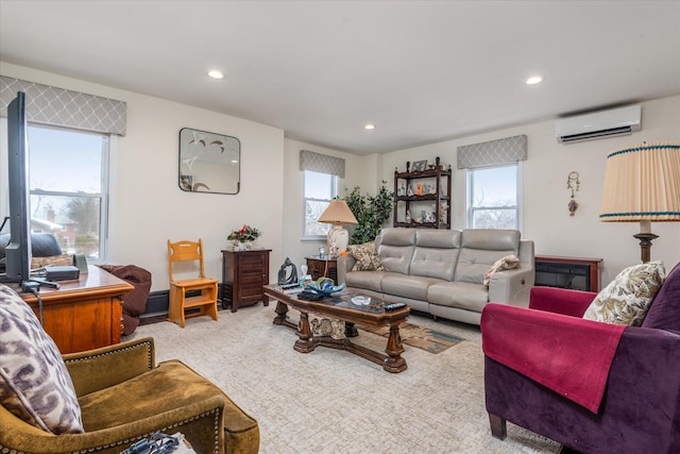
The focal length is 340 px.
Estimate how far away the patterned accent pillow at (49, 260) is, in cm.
248.4
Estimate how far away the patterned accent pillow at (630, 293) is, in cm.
142.9
